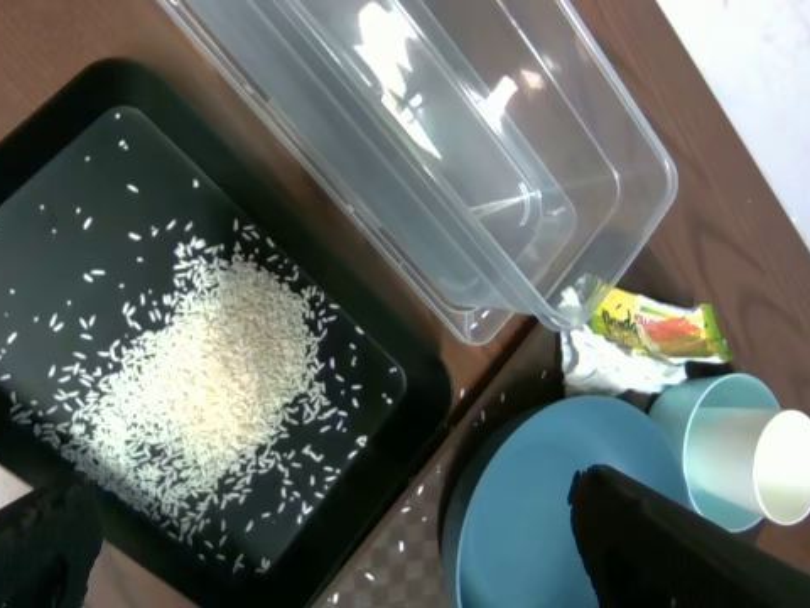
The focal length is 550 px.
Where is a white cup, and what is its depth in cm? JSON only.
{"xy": [753, 455], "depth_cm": 36.0}
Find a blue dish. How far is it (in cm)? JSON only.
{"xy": [513, 563], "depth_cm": 39.1}
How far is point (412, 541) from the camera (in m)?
0.36
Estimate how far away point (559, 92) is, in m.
0.33
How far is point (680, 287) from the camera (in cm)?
46.6
